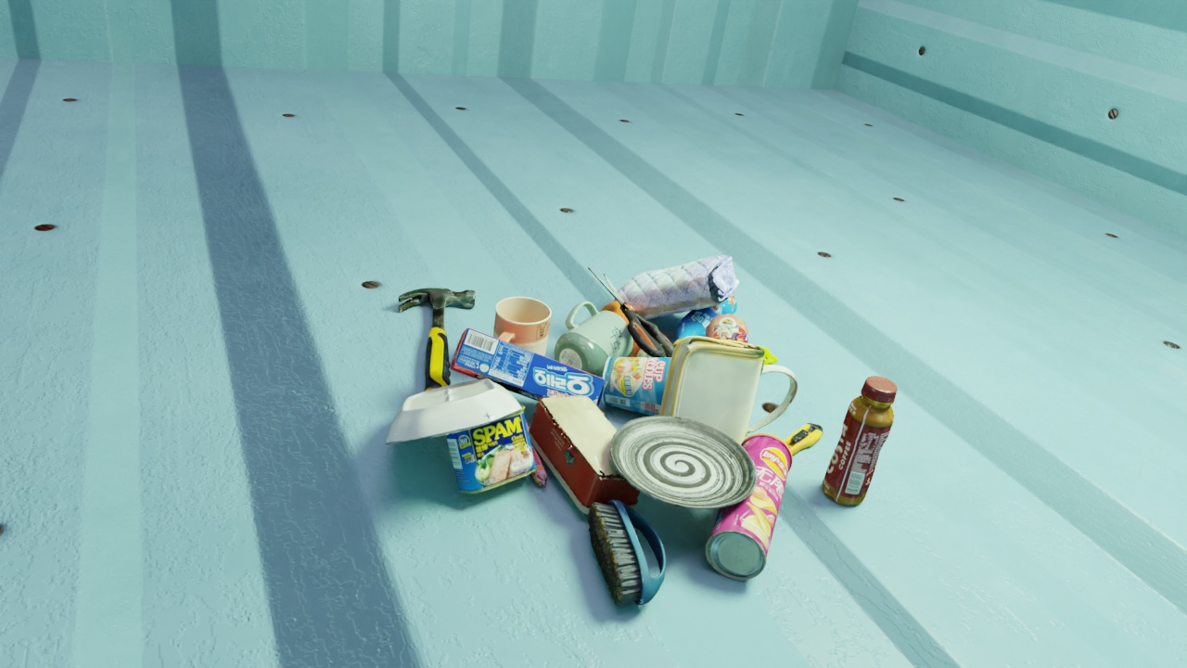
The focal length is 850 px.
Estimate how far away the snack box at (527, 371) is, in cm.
116.7
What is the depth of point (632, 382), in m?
1.174
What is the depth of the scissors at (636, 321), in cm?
131.8
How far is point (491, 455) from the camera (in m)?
1.008
